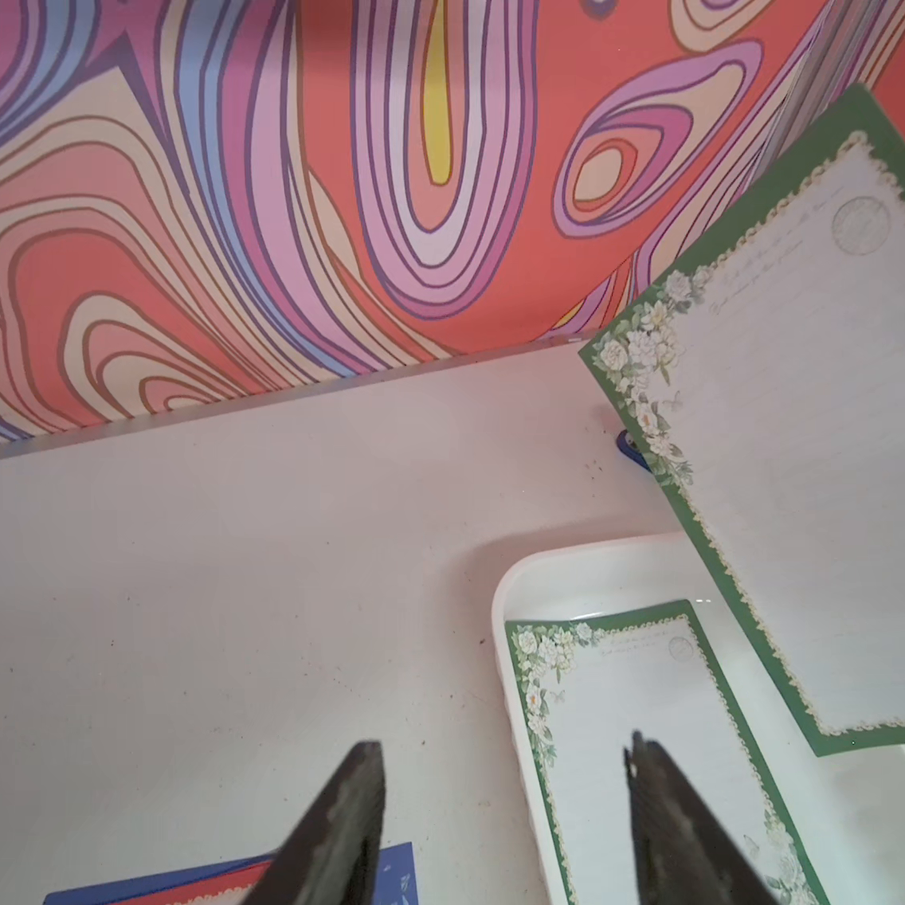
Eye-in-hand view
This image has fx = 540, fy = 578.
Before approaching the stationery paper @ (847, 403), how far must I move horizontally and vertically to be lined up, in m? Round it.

right by 0.15m and up by 0.01m

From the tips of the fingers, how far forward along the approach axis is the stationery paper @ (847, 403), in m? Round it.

approximately 0.15m

